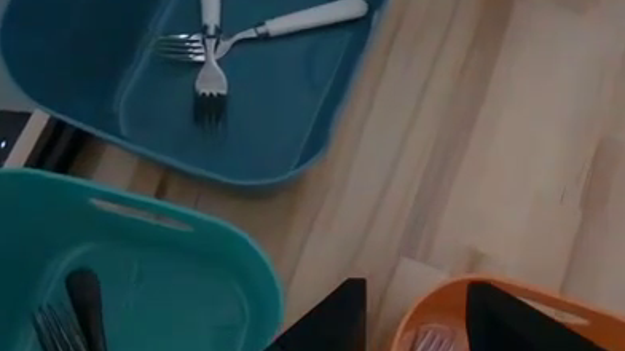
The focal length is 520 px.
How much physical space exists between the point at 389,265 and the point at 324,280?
52 millimetres

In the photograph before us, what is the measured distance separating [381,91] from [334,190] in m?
0.093

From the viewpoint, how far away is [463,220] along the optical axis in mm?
403

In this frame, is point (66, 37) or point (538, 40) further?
point (538, 40)

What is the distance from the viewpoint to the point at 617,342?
291 millimetres

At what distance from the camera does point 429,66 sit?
43.6 centimetres

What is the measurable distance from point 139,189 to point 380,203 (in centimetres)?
18.0

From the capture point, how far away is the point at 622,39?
453 millimetres

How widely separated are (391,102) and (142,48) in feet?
0.640

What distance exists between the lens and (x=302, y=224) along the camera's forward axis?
15.65 inches

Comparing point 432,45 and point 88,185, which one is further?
point 432,45

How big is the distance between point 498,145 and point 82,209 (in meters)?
0.310

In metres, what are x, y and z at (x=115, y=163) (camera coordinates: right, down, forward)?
(-0.143, -0.008, 0.402)

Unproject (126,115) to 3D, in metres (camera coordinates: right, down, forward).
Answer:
(-0.135, -0.043, 0.407)

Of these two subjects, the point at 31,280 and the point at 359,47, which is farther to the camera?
the point at 359,47

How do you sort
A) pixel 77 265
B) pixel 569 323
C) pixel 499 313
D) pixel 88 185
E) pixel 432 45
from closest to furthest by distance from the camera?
1. pixel 499 313
2. pixel 88 185
3. pixel 569 323
4. pixel 77 265
5. pixel 432 45

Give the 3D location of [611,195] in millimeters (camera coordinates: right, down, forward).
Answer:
(257, 16, 415)

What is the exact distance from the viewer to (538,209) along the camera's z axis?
1.341 ft

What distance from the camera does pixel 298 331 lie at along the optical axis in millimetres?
78

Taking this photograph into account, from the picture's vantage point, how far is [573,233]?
15.93 inches

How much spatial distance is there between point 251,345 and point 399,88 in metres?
0.233

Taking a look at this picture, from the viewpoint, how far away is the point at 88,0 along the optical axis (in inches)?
13.81

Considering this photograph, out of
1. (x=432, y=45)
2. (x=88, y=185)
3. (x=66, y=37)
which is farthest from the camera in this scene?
(x=432, y=45)
